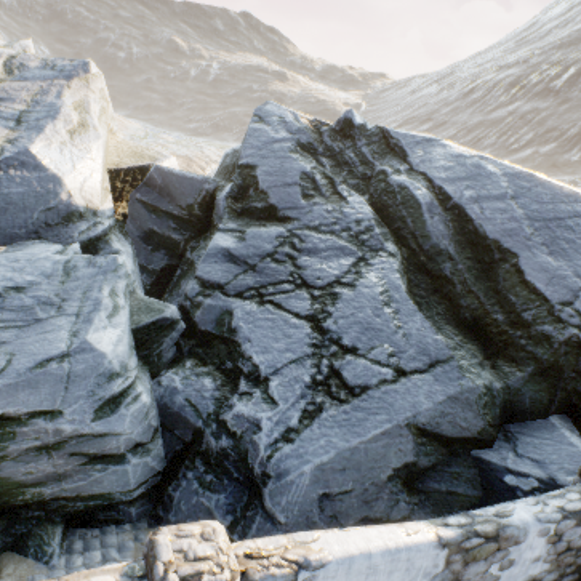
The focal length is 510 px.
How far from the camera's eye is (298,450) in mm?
7713

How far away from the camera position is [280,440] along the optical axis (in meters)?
7.87

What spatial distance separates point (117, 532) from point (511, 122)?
81113 millimetres

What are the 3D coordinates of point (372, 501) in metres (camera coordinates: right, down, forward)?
(1.28, 3.26, 8.08)

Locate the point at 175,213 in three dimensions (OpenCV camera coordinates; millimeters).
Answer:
(-3378, -2297, 15118)

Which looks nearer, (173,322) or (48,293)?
(48,293)

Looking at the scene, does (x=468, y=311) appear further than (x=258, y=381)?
Yes

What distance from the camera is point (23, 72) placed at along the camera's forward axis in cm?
1542

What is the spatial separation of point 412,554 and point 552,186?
9700 millimetres

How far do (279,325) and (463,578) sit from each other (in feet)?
16.0

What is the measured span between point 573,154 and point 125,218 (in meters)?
66.3

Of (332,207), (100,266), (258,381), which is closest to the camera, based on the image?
(258,381)

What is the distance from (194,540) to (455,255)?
8391 millimetres

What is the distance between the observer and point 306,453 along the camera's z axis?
768 cm

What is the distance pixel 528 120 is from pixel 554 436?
249ft

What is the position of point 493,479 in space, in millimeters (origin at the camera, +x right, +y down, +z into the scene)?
(3526, 3245, 8920)

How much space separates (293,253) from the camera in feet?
36.0

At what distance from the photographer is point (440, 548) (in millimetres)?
5633

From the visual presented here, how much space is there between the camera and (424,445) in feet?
27.6

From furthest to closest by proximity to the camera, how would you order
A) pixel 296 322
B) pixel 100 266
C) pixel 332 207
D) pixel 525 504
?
pixel 332 207 → pixel 100 266 → pixel 296 322 → pixel 525 504

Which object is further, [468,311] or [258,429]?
[468,311]

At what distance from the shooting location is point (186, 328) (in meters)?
11.0

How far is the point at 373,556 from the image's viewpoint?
5.24 meters
